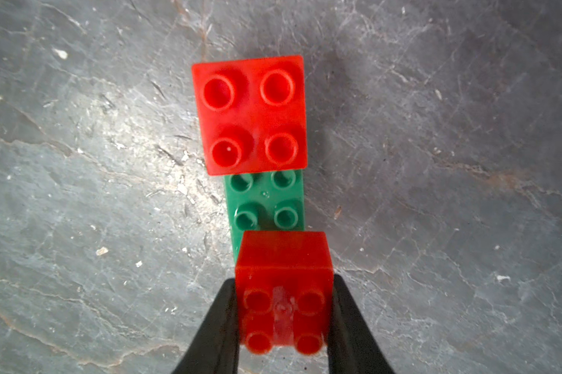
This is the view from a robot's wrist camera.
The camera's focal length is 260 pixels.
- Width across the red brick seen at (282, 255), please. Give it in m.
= 0.030
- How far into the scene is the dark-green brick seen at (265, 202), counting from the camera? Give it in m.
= 0.100
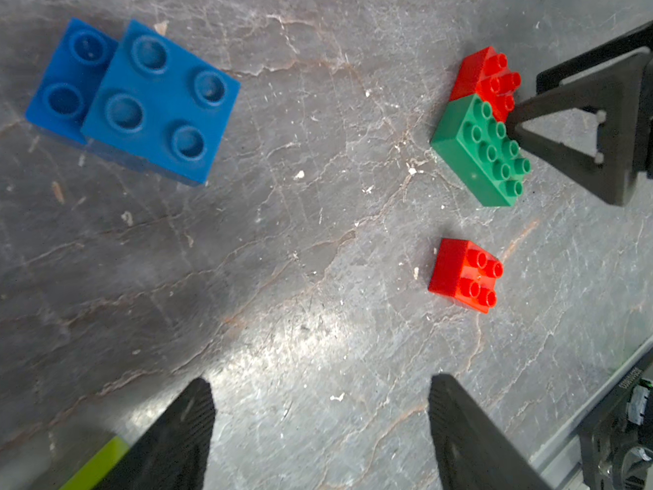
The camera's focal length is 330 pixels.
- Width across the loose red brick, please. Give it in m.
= 0.037
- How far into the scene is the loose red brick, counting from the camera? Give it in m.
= 0.182
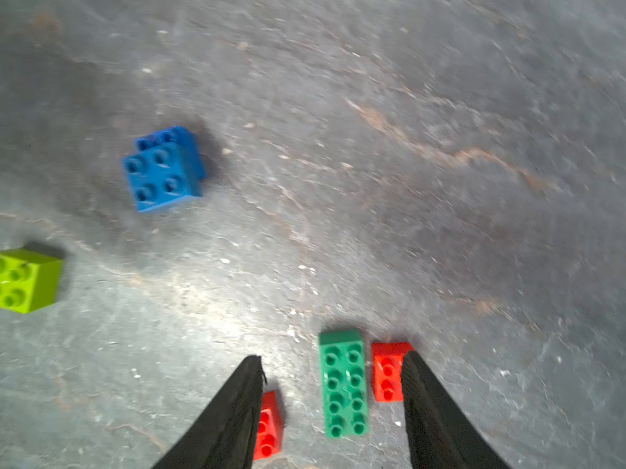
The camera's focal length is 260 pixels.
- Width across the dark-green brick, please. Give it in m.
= 0.031
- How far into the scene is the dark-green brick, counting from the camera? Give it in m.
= 0.188
